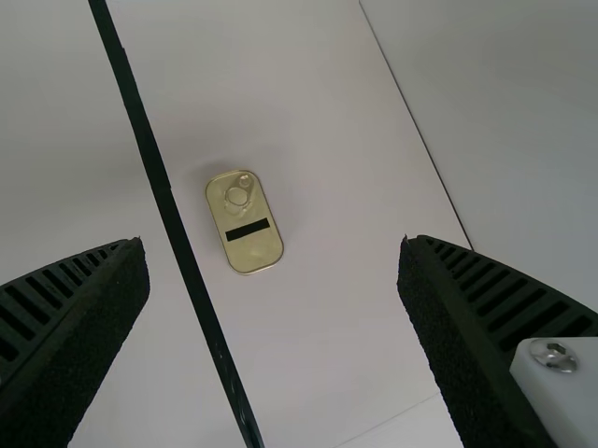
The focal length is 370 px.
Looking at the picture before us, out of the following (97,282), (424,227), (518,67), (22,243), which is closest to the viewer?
(97,282)

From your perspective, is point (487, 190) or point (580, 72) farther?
point (487, 190)

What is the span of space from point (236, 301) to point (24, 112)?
0.998 feet

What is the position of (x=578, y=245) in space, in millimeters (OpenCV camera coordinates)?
(240, 18, 312)

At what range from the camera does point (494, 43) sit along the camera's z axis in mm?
322

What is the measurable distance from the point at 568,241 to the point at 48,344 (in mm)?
379

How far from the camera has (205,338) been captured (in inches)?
14.62

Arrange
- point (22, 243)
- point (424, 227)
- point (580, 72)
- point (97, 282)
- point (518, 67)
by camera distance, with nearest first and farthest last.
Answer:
point (97, 282) < point (580, 72) < point (518, 67) < point (22, 243) < point (424, 227)

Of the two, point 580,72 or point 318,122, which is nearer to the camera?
point 580,72

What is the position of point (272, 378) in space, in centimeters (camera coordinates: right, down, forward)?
(-2.8, 15.8, 37.4)

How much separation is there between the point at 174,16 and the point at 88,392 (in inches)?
18.50

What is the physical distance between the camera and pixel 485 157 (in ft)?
1.234

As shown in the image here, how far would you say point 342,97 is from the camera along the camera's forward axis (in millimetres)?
451

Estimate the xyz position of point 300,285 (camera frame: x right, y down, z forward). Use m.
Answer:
(0.001, 0.066, 0.397)

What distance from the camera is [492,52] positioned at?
32.7 centimetres

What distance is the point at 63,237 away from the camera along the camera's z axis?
0.369 m

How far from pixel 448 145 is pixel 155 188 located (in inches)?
13.03

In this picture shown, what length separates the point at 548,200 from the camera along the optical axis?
32.6 cm

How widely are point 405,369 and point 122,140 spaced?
15.60 inches

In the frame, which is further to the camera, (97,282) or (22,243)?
(22,243)

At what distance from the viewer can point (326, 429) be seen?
1.219 feet

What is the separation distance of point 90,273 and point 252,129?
352mm

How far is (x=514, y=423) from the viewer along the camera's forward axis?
0.055 m
